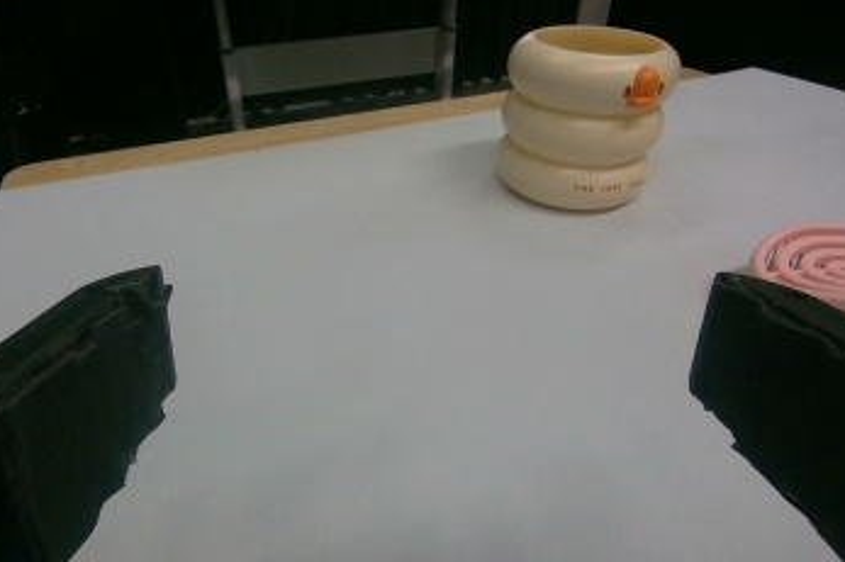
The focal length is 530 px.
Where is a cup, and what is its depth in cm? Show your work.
Pixel: (588, 115)
Edge pixels: (503, 106), (660, 129)
Size in the image = √((660 - 503)² + (129 - 106)²) = 159 px
Actual size ≈ 9.6 cm
Depth = focal length · actual size / size in the image = 530 · 9.6 / 159 = 32.0 cm
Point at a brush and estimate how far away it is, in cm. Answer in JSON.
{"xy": [834, 256], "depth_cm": 25.7}
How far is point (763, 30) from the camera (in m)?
1.074
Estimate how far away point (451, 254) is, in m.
0.312
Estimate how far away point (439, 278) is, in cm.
29.3
